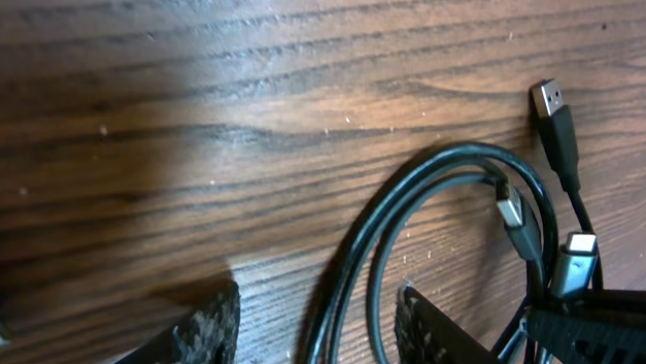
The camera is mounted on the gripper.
Looking at this photo, what's the depth of the spot at pixel (382,260) (meters)? -> approximately 0.118 metres
Determine whether the spot at pixel (279,297) is positioned farther from the camera than the spot at pixel (547,208). -> no
Could you figure out which of the spot at pixel (476,209) and the spot at pixel (380,128) is farther away? -> the spot at pixel (476,209)
Let me know the depth of the spot at pixel (228,224). Report lengths in meters. -> approximately 0.090 metres
depth from camera for the spot at pixel (430,305)
Report lengths in meters. -> approximately 0.078 metres
